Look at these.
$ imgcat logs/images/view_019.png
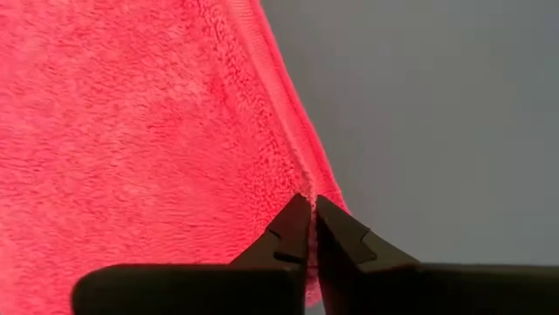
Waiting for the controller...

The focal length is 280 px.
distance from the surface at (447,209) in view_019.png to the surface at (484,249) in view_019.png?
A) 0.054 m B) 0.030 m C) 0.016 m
B)
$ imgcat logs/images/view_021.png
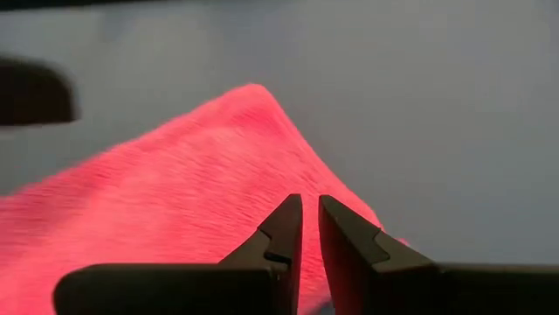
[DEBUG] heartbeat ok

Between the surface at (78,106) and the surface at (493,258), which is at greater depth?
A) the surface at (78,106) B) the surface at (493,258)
A)
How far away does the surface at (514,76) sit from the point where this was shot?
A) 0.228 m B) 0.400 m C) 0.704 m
A)
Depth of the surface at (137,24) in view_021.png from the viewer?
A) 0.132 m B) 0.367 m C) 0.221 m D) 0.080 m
B)
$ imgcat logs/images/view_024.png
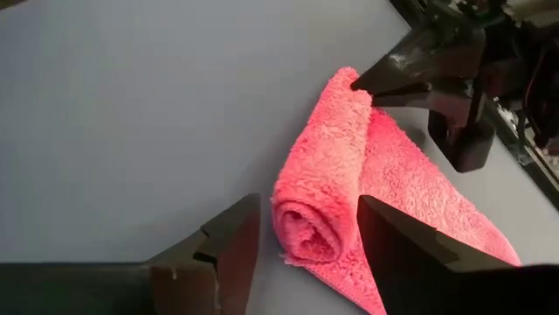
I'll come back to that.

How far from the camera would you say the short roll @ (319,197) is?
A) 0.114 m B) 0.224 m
A)
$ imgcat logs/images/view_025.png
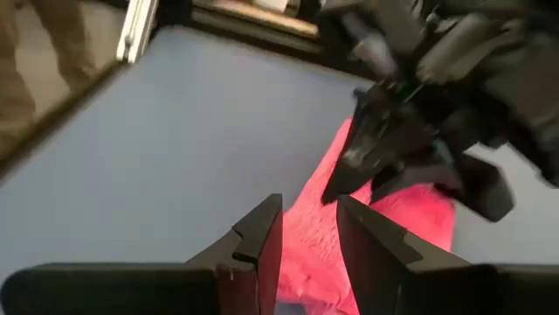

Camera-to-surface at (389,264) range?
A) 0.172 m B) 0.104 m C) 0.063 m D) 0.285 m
C)
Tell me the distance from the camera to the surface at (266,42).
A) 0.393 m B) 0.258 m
A)
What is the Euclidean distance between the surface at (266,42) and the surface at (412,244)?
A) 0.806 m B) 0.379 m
B)
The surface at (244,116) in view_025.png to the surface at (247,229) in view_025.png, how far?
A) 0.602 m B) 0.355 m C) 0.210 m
C)
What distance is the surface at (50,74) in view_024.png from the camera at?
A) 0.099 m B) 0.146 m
A)
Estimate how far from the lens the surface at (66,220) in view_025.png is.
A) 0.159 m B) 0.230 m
A)
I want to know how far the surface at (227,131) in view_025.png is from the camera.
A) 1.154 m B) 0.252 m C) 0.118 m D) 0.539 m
B)
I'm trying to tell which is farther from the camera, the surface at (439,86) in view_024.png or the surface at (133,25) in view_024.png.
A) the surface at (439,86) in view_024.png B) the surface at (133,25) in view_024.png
A)
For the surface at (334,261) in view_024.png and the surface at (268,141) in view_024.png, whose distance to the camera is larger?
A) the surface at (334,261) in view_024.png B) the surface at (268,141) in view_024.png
B)
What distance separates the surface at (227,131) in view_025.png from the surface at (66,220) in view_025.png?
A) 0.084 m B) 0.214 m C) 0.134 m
C)
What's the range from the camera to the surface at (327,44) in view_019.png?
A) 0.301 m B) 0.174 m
B)
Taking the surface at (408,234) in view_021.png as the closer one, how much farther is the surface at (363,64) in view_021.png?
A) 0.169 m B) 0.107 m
B)
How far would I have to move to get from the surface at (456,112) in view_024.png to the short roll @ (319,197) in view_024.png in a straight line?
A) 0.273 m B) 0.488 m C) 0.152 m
C)
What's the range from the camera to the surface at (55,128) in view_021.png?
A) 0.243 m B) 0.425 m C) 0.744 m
A)
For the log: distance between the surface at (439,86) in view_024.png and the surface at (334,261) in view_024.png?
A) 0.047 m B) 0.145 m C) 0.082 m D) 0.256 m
B)
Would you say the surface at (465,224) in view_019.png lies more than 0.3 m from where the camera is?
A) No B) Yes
A)
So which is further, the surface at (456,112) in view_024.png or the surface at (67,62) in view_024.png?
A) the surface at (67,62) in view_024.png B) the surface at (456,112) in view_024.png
B)
